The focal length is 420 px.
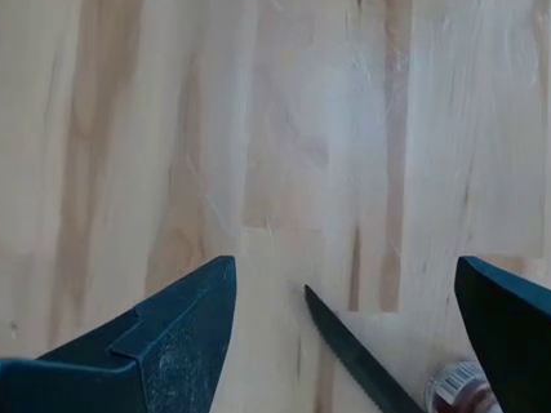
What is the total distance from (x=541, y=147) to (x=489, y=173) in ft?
0.122

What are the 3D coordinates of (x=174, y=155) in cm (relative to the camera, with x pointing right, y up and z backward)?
(-5.1, 2.6, -21.9)

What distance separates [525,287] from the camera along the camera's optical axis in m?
0.081

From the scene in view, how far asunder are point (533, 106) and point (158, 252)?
227 mm

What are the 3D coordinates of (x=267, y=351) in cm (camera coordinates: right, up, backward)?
(-0.3, -7.5, -21.7)

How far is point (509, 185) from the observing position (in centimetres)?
23.0

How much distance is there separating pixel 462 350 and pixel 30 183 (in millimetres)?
242

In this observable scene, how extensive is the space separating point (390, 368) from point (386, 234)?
7.2 centimetres

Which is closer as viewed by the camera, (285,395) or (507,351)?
(507,351)

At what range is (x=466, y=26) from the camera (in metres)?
0.233

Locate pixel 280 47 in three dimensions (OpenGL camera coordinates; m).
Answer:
(0.003, 0.086, -0.225)

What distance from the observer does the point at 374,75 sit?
228 millimetres

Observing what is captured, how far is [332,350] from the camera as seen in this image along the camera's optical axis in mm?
219

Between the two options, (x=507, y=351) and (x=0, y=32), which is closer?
(x=507, y=351)

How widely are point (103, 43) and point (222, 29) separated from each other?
61 mm

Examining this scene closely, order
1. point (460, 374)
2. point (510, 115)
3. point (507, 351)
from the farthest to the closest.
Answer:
point (510, 115) > point (460, 374) > point (507, 351)

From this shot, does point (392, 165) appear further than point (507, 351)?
Yes

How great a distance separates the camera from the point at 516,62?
0.767 ft

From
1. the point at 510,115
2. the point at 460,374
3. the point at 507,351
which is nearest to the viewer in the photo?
the point at 507,351

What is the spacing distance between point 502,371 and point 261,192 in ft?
0.507

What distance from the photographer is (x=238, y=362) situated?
0.710 feet

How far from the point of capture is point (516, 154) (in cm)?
23.1

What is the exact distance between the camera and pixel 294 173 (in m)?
0.223
